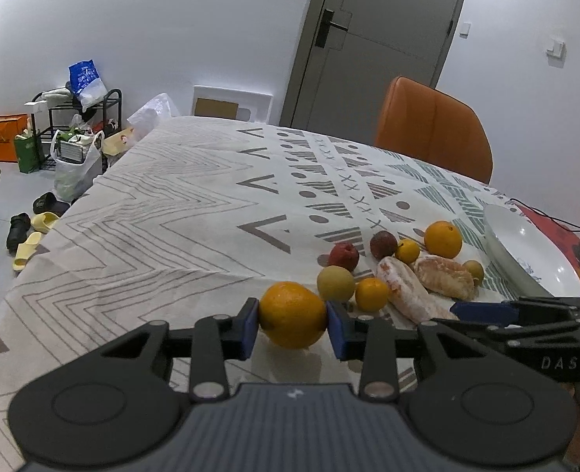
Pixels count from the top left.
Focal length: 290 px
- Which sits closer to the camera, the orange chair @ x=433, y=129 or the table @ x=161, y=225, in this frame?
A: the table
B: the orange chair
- A
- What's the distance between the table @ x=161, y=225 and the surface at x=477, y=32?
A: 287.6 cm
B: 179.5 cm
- B
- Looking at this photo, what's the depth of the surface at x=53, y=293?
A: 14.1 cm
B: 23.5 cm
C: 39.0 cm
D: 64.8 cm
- A
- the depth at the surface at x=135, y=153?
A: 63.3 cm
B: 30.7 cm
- B
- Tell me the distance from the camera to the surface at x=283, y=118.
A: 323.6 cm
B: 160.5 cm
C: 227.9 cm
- B
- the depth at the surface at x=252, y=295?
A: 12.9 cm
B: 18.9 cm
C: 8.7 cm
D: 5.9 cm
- B
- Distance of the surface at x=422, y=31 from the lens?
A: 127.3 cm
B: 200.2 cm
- A
